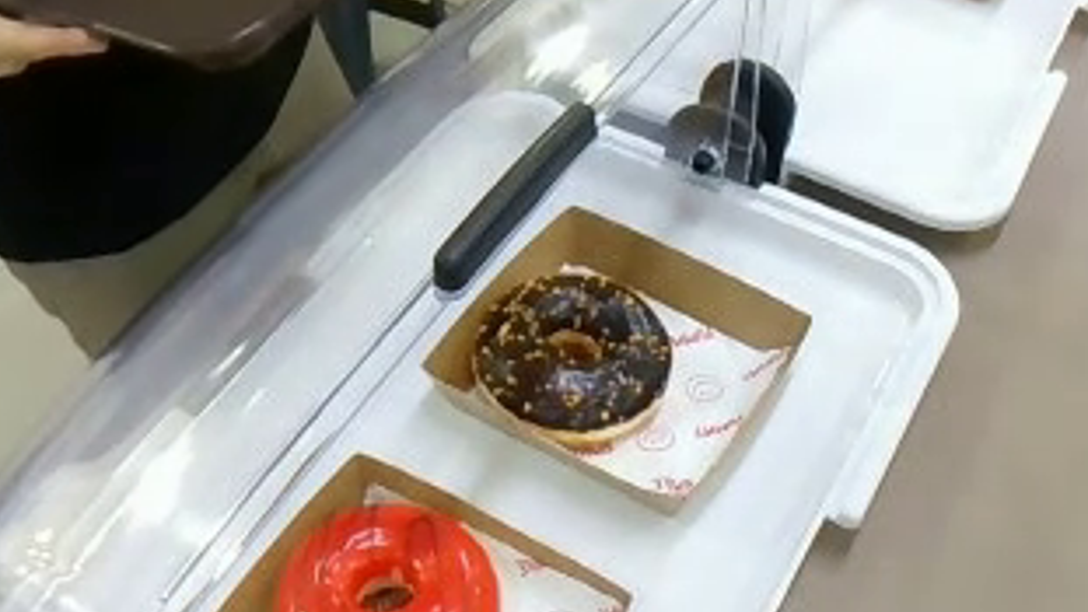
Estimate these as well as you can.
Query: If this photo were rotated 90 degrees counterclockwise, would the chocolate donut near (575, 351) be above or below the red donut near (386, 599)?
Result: Above
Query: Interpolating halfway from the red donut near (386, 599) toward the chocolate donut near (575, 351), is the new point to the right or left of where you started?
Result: Right
